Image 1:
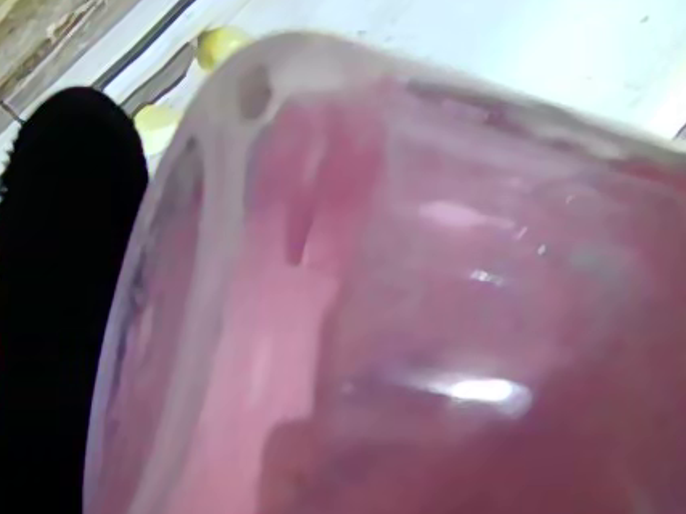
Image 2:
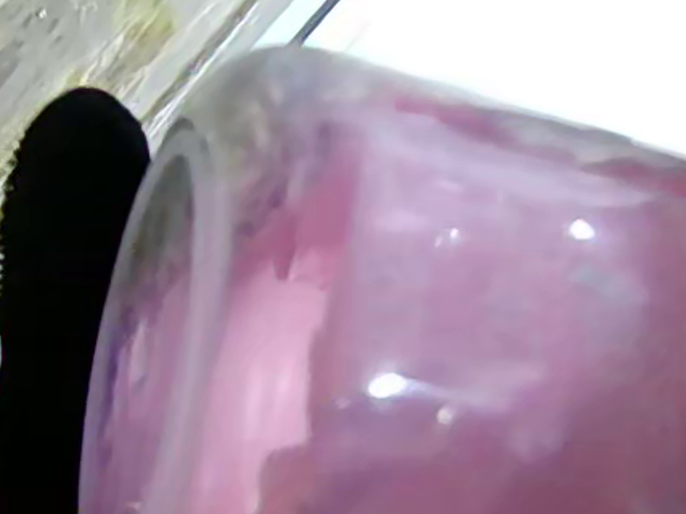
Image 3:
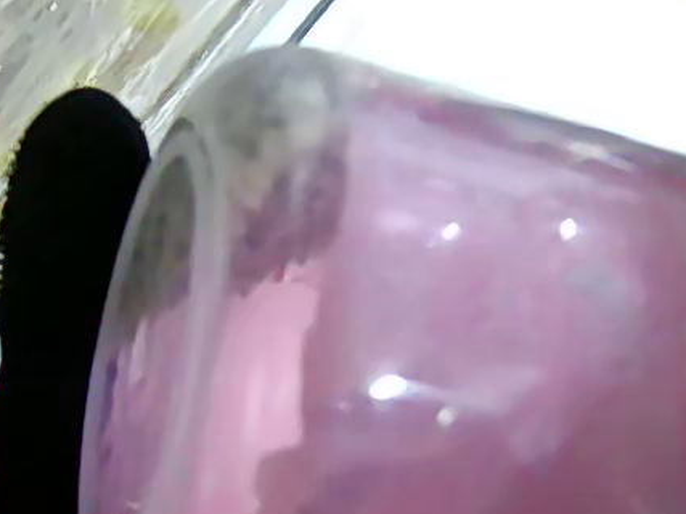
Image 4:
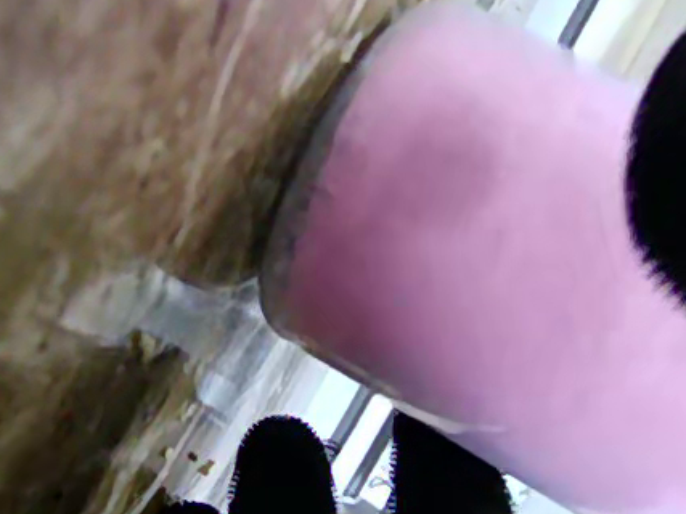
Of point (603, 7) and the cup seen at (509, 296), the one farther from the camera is point (603, 7).
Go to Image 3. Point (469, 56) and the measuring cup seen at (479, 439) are 577 mm apart.
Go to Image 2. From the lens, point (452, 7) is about 641 mm away.
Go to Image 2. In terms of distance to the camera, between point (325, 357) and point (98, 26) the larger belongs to point (98, 26).
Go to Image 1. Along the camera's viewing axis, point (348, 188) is 70 mm out.
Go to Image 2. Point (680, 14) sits 653 mm from the camera.
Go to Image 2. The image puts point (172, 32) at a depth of 419 mm.
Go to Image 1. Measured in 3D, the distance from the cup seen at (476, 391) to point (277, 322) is 17 mm.
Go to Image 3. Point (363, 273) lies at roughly 68 mm from the camera.
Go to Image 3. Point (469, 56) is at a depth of 621 mm.
